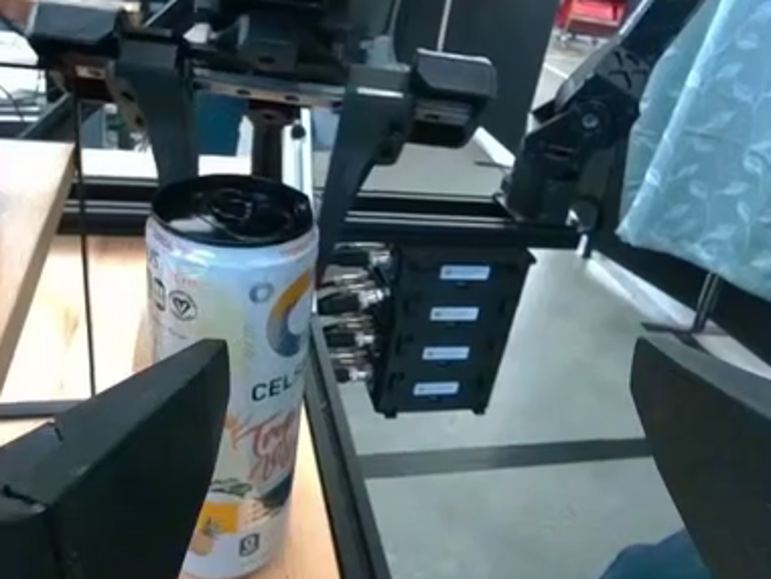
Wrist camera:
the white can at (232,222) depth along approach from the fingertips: 0.106 metres
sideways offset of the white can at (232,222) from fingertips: 0.057 metres left
